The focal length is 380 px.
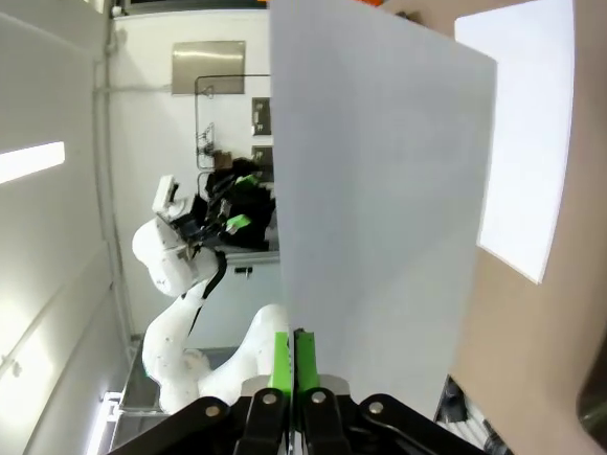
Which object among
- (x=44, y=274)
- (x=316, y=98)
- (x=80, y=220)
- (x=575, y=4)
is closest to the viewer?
(x=316, y=98)

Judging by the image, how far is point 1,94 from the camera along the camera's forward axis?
5.742 ft

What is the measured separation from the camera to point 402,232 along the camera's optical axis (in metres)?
0.16

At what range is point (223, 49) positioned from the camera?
3.68 m

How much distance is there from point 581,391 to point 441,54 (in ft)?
1.00

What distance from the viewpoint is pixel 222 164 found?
405.3cm

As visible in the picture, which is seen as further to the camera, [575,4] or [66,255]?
[66,255]

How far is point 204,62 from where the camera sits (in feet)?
12.12

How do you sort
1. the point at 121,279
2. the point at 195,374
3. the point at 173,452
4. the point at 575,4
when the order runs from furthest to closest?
the point at 121,279
the point at 195,374
the point at 575,4
the point at 173,452

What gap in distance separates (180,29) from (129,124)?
119.8 cm

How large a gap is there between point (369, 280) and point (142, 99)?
4.24 metres

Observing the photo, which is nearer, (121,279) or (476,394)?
(476,394)

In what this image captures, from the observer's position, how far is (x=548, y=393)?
1.018 ft

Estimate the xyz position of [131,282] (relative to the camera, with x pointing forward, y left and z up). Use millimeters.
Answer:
(4264, 2110, -673)

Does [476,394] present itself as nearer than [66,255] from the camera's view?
Yes

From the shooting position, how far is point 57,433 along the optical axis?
7.059 feet

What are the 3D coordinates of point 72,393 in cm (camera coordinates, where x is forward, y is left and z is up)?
(256.9, 196.3, -141.1)

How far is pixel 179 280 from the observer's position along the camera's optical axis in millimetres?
773

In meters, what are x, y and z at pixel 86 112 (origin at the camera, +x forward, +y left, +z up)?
(3.203, 2.148, 1.164)

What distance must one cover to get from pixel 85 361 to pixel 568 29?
3782 mm

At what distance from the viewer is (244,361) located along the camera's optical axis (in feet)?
2.90

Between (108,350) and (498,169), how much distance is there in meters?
4.17

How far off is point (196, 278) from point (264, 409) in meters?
0.76
